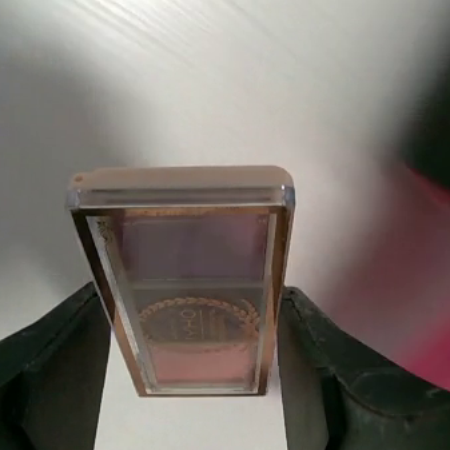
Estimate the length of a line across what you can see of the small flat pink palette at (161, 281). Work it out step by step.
Actual size ≈ 4.4 cm
Endpoints: (96, 283), (282, 280)
Size in the image = √((282 − 96)² + (283 − 280)²) = 186 px
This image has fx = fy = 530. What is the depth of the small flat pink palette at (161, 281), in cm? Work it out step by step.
Distance = focal length × actual size ÷ size in the image = 530 × 4.4 ÷ 186 = 12.5 cm
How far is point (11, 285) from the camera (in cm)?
19.5
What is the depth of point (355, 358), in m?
0.090
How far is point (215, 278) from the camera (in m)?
0.126
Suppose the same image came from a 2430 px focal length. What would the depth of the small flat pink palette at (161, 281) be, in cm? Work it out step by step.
Distance = focal length × actual size ÷ size in the image = 2430 × 4.4 ÷ 186 = 57.5 cm
